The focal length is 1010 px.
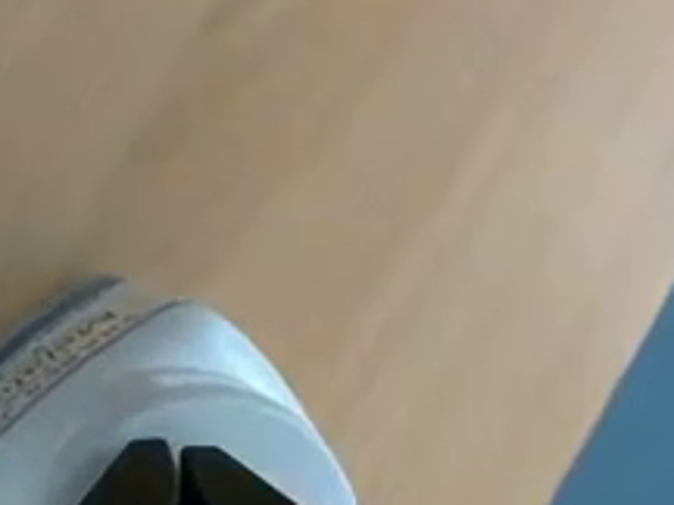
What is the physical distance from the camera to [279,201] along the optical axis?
0.197 meters

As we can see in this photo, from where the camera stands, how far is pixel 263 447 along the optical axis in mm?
118

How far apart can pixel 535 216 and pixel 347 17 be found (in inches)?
2.28

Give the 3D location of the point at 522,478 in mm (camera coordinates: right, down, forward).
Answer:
(38, 48, 228)

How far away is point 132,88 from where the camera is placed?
182 mm

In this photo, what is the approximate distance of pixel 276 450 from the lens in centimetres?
11.9

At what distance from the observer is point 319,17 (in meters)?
0.199

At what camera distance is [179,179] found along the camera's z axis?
0.615 feet

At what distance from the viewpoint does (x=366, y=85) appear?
0.204 meters

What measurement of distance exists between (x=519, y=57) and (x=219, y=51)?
6.4cm

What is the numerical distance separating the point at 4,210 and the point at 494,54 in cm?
10.3

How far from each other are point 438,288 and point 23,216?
8.6cm

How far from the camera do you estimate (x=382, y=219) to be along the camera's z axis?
208 millimetres

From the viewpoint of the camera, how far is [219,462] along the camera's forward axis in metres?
0.098

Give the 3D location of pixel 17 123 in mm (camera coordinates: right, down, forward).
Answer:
(-56, -23, 173)

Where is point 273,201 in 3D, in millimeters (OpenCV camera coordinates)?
(-13, -10, 196)
